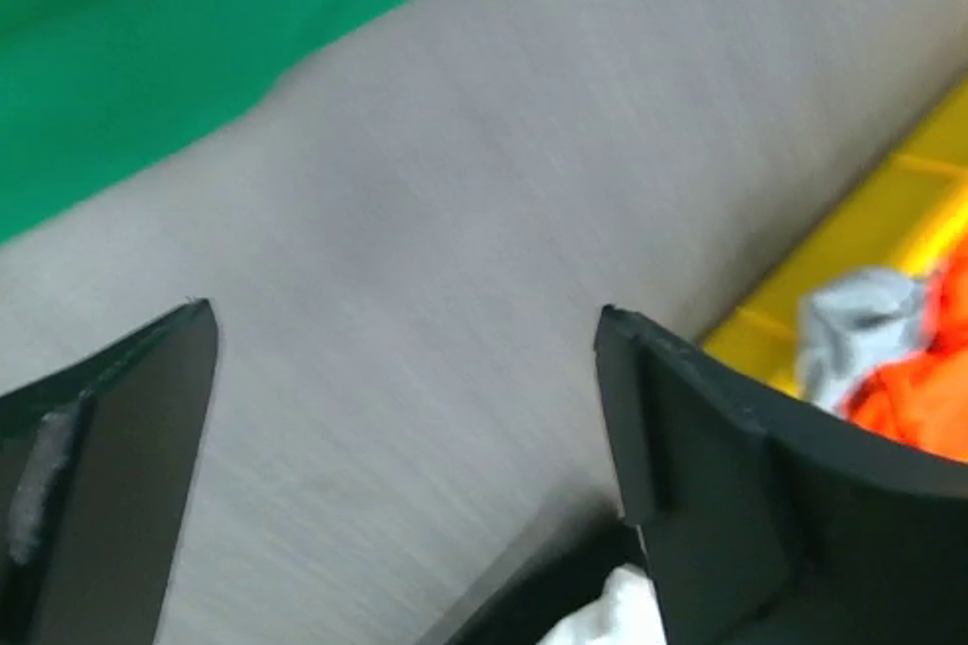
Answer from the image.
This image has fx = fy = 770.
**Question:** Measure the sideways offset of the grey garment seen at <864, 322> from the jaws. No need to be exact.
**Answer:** 0.19m to the right.

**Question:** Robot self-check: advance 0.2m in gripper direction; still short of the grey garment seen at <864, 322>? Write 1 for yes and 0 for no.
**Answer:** 0

